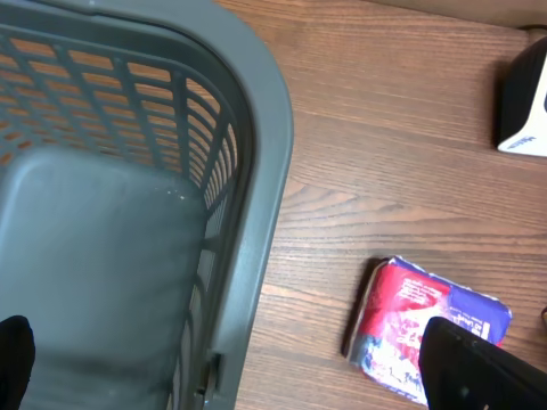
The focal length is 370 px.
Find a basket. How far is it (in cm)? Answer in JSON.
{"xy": [252, 171], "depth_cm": 15.0}
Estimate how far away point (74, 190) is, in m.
0.419
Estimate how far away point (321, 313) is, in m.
0.422
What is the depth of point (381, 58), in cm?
46.2
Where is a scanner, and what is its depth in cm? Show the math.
Position in the image: (544, 97)
Edge pixels: (538, 41), (538, 155)
Span in pixels = 155 − 41 = 114 px
Actual span ≈ 12.7 cm
Distance from the camera = focal length × actual span / span in pixels = 370 × 12.7 / 114 = 41.2 cm
